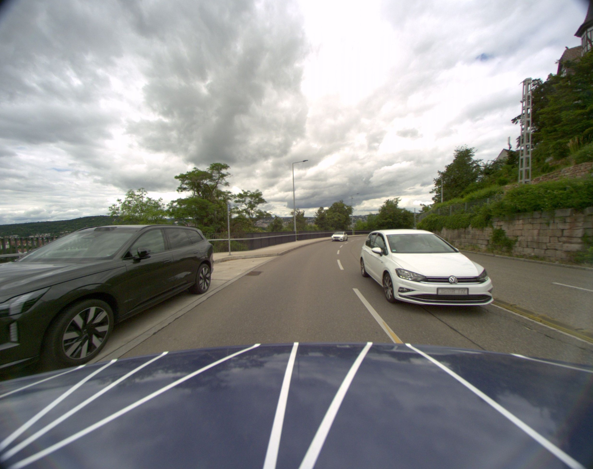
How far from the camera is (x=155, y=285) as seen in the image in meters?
3.82

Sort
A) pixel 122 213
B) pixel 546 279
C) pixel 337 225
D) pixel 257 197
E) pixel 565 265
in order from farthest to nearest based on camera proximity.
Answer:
pixel 337 225 → pixel 257 197 → pixel 122 213 → pixel 565 265 → pixel 546 279

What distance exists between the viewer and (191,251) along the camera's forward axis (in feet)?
17.6

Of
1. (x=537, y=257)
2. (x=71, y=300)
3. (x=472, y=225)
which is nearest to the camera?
(x=71, y=300)

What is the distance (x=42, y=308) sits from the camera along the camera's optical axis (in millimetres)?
2256

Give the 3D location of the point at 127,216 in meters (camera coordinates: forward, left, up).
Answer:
(16.06, 12.49, 1.30)

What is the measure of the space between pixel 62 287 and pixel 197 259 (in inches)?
113

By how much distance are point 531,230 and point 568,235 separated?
166 centimetres

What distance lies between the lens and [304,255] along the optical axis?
1480cm

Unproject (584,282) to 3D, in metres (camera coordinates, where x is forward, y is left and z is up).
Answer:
(6.77, -8.96, -1.47)

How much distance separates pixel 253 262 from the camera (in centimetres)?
1202

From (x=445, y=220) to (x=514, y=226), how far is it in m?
8.58

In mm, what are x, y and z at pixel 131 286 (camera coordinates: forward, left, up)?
(3347, 2541, -802)

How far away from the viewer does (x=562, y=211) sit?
9.34m

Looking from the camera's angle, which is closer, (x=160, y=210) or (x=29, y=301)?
(x=29, y=301)

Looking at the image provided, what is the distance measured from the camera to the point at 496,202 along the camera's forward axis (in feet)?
42.8

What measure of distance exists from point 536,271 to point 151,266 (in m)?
12.7

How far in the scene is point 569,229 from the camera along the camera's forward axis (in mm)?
8989

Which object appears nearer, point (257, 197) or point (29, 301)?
point (29, 301)

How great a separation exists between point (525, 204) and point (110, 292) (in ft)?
53.2

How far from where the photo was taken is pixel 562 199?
9291 millimetres

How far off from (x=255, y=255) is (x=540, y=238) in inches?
570

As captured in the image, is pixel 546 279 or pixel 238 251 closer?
pixel 546 279
